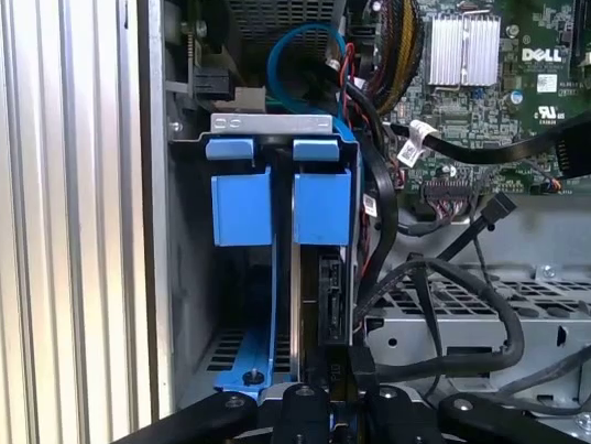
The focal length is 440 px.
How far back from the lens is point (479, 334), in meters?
roughly 0.223m

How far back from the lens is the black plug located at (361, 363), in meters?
roughly 0.141m

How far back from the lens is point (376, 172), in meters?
roughly 0.193m

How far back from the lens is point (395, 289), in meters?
roughly 0.267m

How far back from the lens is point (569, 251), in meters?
roughly 0.310m

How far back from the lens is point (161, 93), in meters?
roughly 0.143m

